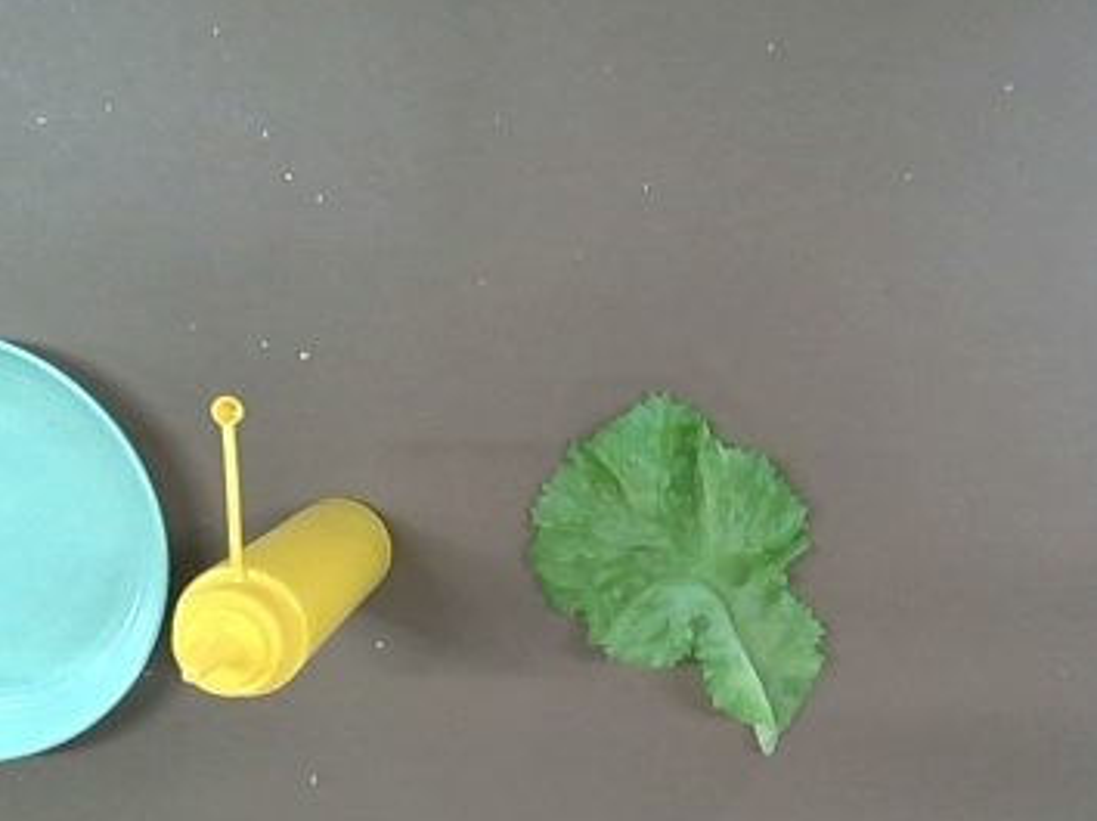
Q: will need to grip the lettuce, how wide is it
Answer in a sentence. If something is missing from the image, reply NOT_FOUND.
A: I'd put it at 14.5 centimetres.
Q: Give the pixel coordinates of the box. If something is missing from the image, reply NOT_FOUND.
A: NOT_FOUND
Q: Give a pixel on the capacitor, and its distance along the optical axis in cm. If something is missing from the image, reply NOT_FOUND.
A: NOT_FOUND
